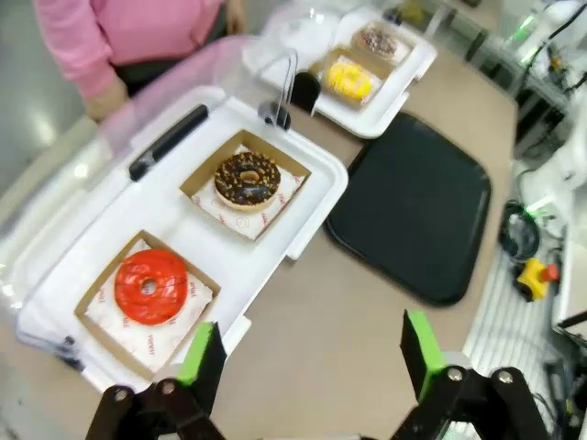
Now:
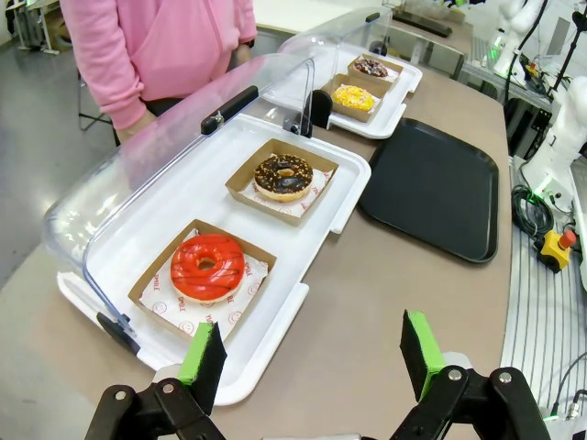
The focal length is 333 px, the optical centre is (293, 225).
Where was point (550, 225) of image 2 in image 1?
[536, 247]
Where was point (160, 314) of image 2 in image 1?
[105, 329]
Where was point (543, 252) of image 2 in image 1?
[519, 279]
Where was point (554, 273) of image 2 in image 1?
[525, 302]
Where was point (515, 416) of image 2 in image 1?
on the gripper
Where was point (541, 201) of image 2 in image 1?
[533, 220]
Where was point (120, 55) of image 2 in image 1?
[83, 16]
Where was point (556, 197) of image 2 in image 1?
[549, 218]
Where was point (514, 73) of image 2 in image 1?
[537, 61]
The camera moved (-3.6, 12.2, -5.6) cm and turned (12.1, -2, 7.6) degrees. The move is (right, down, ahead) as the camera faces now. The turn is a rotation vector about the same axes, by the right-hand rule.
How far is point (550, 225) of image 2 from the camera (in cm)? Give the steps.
Same point in image 1: (536, 247)
Lens distortion: too large to triangulate
Estimated depth ≈ 72.1 cm
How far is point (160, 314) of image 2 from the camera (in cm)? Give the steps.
Same point in image 1: (105, 329)
Lens distortion: too large to triangulate
Estimated depth ≈ 38.6 cm
